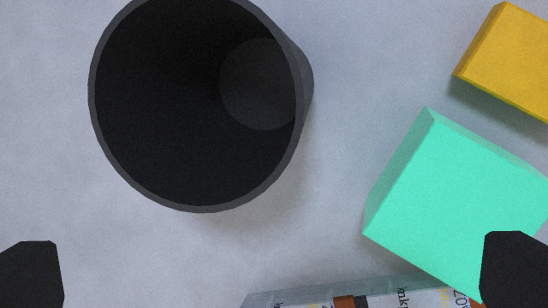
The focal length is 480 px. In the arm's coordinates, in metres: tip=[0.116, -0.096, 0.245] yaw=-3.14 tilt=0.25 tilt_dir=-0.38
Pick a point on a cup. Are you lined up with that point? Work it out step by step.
Cup: at (198, 101)
Spot straight below the gripper: (343, 132)
Offset right in the image ≈ -0.077 m
Offset up in the image ≈ 0.021 m
Image right, in the arm's axes = (cos(yaw), sin(yaw)) = (cos(-3.14), sin(-3.14)) = (-1.000, -0.002)
Image up, in the arm's axes = (-sin(yaw), cos(yaw)) = (0.002, -1.000)
Move = offset right × image right + offset up × image up = -0.077 × (-1.000, -0.002) + 0.021 × (0.002, -1.000) = (0.077, -0.021) m
New position = tip + move = (0.116, -0.096) + (0.077, -0.021) = (0.193, -0.117) m
Distance to move = √(0.077² + (-0.021)²) = 0.080 m
Lined up (within 0.02 m)? 0.080 ≥ 0.02, so no
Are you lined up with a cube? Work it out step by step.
Cube: at (451, 200)
Spot straight below the gripper: (343, 132)
Offset right in the image ≈ 0.054 m
Offset up in the image ≈ -0.019 m
Image right, in the arm's axes = (cos(yaw), sin(yaw)) = (cos(-3.14), sin(-3.14)) = (-1.000, -0.002)
Image up, in the arm's axes = (-sin(yaw), cos(yaw)) = (0.002, -1.000)
Move = offset right × image right + offset up × image up = 0.054 × (-1.000, -0.002) + (-0.019) × (0.002, -1.000) = (-0.054, 0.019) m
New position = tip + move = (0.116, -0.096) + (-0.054, 0.019) = (0.062, -0.077) m
Distance to move = √((-0.054)² + 0.019²) = 0.057 m
Lined up (within 0.02 m)? 0.057 ≥ 0.02, so no
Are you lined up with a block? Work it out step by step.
Block: at (510, 60)
Spot straight below the gripper: (343, 132)
Offset right in the image ≈ 0.081 m
Offset up in the image ≈ 0.041 m
Image right, in the arm's axes = (cos(yaw), sin(yaw)) = (cos(-3.14), sin(-3.14)) = (-1.000, -0.002)
Image up, in the arm's axes = (-sin(yaw), cos(yaw)) = (0.002, -1.000)
Move = offset right × image right + offset up × image up = 0.081 × (-1.000, -0.002) + 0.041 × (0.002, -1.000) = (-0.081, -0.041) m
New position = tip + move = (0.116, -0.096) + (-0.081, -0.041) = (0.035, -0.137) m
Distance to move = √((-0.081)² + (-0.041)²) = 0.091 m
Lined up (within 0.02 m)? 0.091 ≥ 0.02, so no
